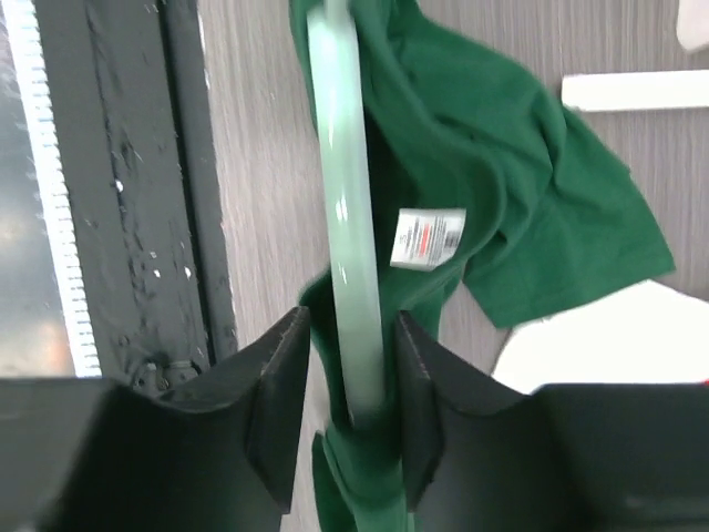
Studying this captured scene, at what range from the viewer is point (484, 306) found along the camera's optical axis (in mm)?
420

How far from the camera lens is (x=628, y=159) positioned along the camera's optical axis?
16.77 inches

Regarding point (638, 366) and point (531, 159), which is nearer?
point (531, 159)

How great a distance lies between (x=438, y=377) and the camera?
0.280 feet

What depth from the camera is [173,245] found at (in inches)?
16.07

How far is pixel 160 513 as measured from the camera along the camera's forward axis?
0.049m

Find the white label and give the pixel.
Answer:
(427, 235)

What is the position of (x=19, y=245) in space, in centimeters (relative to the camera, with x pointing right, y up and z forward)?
(-31.0, 1.8, 39.5)

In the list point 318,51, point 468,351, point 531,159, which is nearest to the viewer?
point 318,51

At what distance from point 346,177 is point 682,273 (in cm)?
48.3

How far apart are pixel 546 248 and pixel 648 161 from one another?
0.145 meters

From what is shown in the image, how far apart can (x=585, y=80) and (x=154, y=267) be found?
0.435 meters

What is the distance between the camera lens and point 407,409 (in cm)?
11.2

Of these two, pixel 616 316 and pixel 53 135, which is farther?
pixel 616 316

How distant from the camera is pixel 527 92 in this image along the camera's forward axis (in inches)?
13.97

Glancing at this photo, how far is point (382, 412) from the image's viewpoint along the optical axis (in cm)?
12.3

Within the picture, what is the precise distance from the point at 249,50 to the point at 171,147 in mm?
114

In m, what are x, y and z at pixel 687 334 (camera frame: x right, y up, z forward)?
(0.325, -0.067, 0.420)
